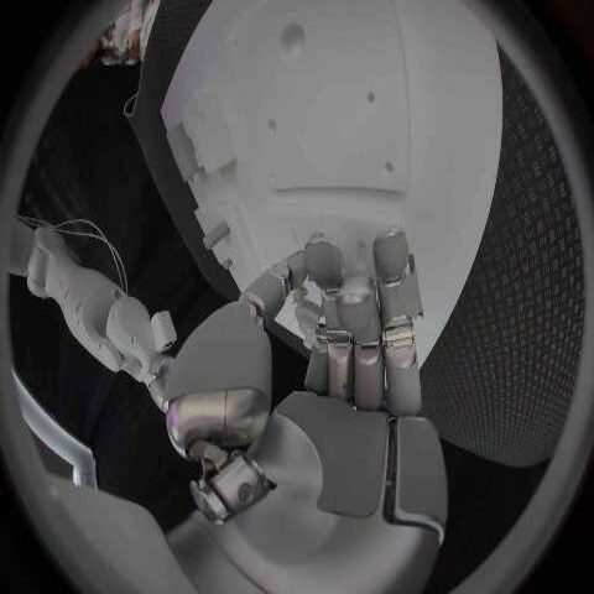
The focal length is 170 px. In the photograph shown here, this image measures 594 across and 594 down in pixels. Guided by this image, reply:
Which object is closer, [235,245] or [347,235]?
[347,235]

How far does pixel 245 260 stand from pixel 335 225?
0.550 ft

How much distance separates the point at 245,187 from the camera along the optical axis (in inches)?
6.16

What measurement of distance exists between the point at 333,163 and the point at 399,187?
40 mm

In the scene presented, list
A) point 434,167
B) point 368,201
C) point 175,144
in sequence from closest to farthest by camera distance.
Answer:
point 434,167, point 368,201, point 175,144

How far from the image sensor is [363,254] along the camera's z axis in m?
0.12

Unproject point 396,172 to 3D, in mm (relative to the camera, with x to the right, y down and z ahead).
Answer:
(50, -53, 70)

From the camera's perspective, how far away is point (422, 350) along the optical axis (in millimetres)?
145

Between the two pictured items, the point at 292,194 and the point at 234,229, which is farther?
the point at 234,229

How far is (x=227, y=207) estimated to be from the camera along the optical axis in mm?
189

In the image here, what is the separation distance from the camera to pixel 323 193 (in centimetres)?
11.4

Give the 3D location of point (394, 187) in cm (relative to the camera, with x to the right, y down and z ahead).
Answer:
(5.1, -4.8, 7.5)

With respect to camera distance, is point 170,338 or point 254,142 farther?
point 170,338

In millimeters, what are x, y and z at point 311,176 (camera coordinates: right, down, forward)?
(8, -66, 103)

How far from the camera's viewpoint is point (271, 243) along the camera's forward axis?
0.612 ft

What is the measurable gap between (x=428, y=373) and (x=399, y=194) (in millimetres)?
176

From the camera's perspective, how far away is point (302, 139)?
8.9 centimetres

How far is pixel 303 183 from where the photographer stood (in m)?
0.11

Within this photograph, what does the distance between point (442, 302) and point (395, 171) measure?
8.7cm

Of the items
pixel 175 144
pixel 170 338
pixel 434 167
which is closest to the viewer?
pixel 434 167

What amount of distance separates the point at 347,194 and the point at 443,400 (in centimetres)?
24.7

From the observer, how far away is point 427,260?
94 mm

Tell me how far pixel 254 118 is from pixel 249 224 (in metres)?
0.10
